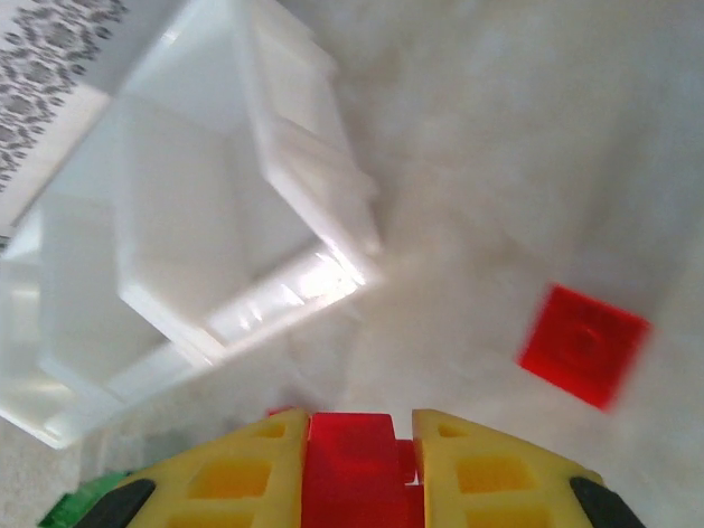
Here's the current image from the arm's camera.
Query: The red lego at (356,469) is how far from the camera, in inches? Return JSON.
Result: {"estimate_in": 3.0}
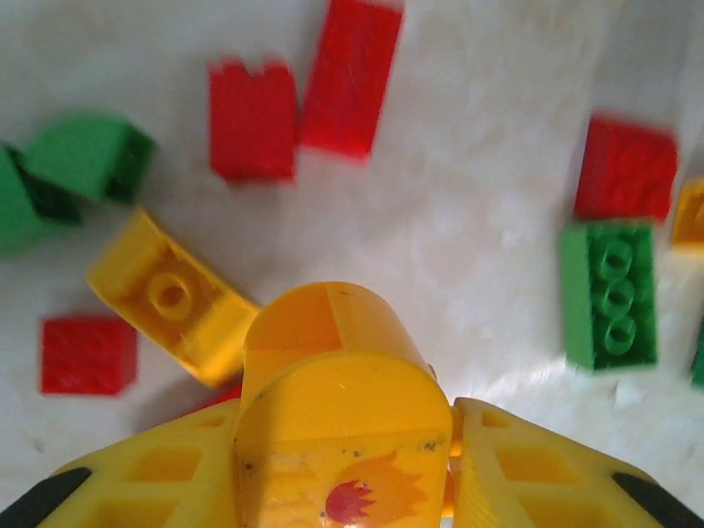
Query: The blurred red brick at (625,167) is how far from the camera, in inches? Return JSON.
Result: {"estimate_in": 7.2}
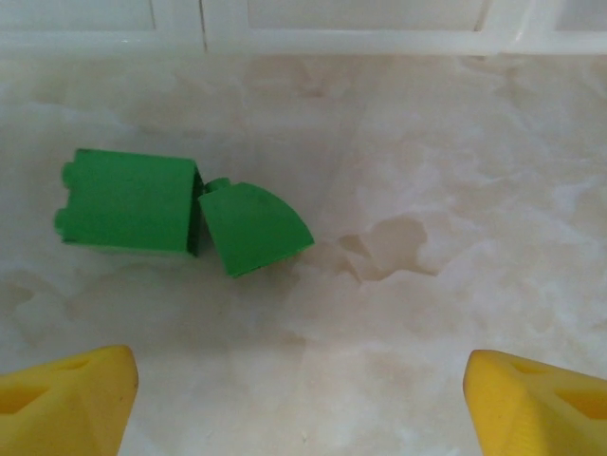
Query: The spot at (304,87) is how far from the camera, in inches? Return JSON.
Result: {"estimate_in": 6.6}
